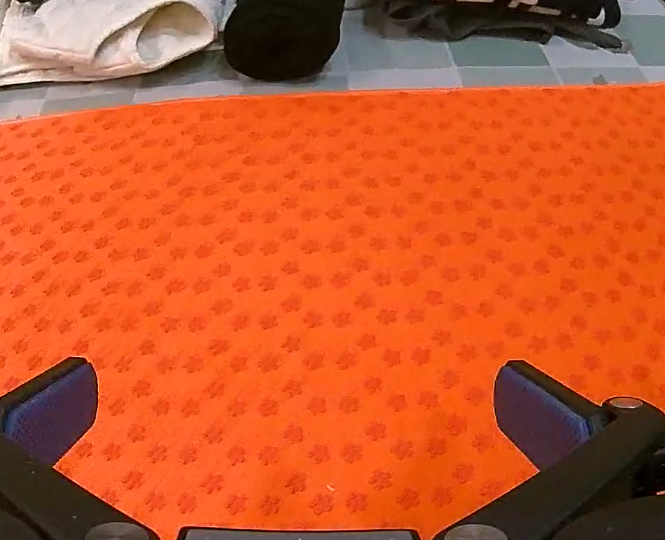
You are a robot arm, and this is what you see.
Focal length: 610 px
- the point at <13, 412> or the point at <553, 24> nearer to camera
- I'd say the point at <13, 412>.
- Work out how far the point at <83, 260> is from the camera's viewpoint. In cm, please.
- The camera is 41.8 cm from the point at <83, 260>.
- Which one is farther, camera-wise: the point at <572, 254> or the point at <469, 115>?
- The point at <469, 115> is the farther one.
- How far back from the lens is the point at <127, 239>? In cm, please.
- Depth: 42.3 cm.
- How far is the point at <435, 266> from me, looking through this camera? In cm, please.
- I'd say 40.1 cm.
